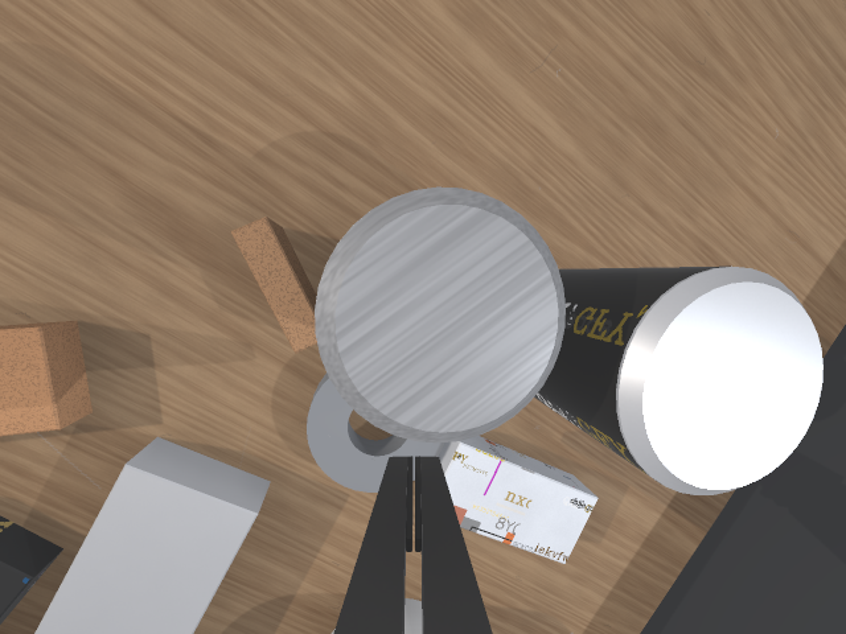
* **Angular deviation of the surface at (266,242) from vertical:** 90 deg
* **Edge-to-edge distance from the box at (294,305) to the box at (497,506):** 85 millimeters
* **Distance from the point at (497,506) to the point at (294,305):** 146 millimeters
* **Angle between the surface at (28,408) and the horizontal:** 0 deg
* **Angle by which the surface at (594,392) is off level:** 90 deg
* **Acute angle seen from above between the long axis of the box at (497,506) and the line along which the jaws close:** 26 deg
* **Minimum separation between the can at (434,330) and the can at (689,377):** 26 millimeters
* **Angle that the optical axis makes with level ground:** 78 deg
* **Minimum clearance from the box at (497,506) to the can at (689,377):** 37 millimeters
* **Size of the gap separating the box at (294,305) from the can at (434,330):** 8 millimeters
